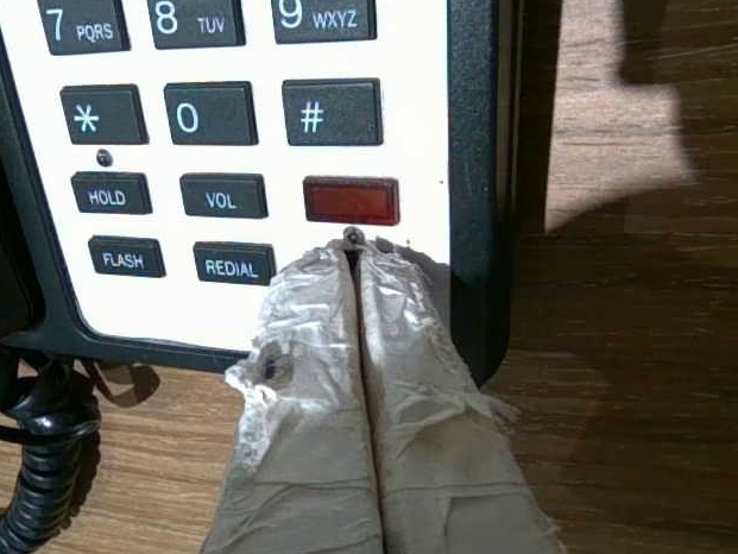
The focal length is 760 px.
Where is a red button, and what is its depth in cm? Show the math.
Position in the image: (352, 201)
Endpoints: (304, 199), (398, 202)
Size in the image = √((398 - 304)² + (202 - 199)²) = 94 px
True size ≈ 1.4 cm
Distance from the camera = focal length × true size / size in the image = 760 × 1.4 / 94 = 11.3 cm
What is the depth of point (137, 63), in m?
0.116
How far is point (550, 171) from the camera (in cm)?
13.4
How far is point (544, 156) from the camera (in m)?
0.133
